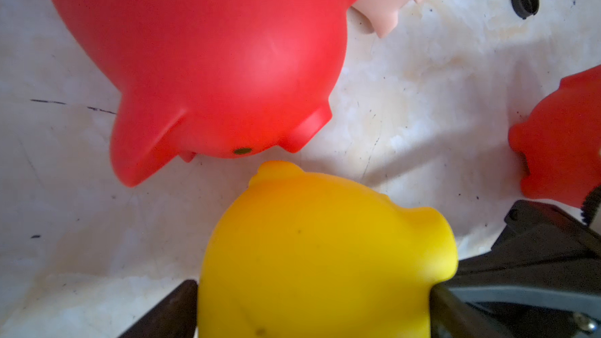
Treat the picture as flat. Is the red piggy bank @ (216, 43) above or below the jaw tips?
above

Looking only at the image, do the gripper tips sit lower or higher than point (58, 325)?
higher

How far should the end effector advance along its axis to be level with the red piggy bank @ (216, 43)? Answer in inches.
0.3

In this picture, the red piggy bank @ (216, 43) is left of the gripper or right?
left

